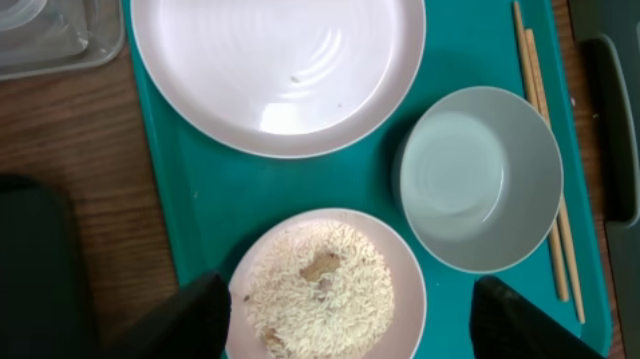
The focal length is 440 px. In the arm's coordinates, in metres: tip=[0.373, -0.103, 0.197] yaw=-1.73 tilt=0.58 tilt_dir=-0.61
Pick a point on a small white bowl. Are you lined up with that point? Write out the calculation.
Small white bowl: pixel (477, 170)
Spot straight below the gripper: (268, 208)
Error right in the picture ≈ 0.154 m
Error up in the picture ≈ 0.026 m
Picture right, in the arm's axes = (cos(yaw), sin(yaw)) = (cos(-1.73), sin(-1.73)) = (-0.159, -0.987)
Picture up, in the arm's axes = (-sin(yaw), cos(yaw)) = (0.987, -0.159)
Move = error right · picture right + error up · picture up = 0.154 · (-0.159, -0.987) + 0.026 · (0.987, -0.159) = (0.001, -0.156) m
New position = tip + move = (0.373, -0.103) + (0.001, -0.156) = (0.374, -0.259) m
Length of the move = √(0.001² + (-0.156)²) = 0.156 m
Lined up (within 0.02 m)? 0.156 ≥ 0.02, so no
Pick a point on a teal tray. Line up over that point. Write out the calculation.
Teal tray: pixel (230, 190)
Spot straight below the gripper: (268, 208)
Error right in the picture ≈ -0.024 m
Error up in the picture ≈ 0.011 m
Picture right, in the arm's axes = (cos(yaw), sin(yaw)) = (cos(-1.73), sin(-1.73)) = (-0.159, -0.987)
Picture up, in the arm's axes = (-sin(yaw), cos(yaw)) = (0.987, -0.159)
Move = error right · picture right + error up · picture up = -0.024 · (-0.159, -0.987) + 0.011 · (0.987, -0.159) = (0.015, 0.022) m
New position = tip + move = (0.373, -0.103) + (0.015, 0.022) = (0.388, -0.081) m
Length of the move = √(0.015² + 0.022²) = 0.027 m
Lined up before the move (within 0.02 m)? 0.027 ≥ 0.02, so no
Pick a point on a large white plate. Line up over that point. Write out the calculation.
Large white plate: pixel (277, 8)
Spot straight below the gripper: (268, 208)
Error right in the picture ≈ 0.003 m
Error up in the picture ≈ 0.133 m
Picture right, in the arm's axes = (cos(yaw), sin(yaw)) = (cos(-1.73), sin(-1.73)) = (-0.159, -0.987)
Picture up, in the arm's axes = (-sin(yaw), cos(yaw)) = (0.987, -0.159)
Move = error right · picture right + error up · picture up = 0.003 · (-0.159, -0.987) + 0.133 · (0.987, -0.159) = (0.131, -0.024) m
New position = tip + move = (0.373, -0.103) + (0.131, -0.024) = (0.504, -0.127) m
Length of the move = √(0.131² + (-0.024)²) = 0.133 m
Lined up before the move (within 0.02 m)? 0.133 ≥ 0.02, so no
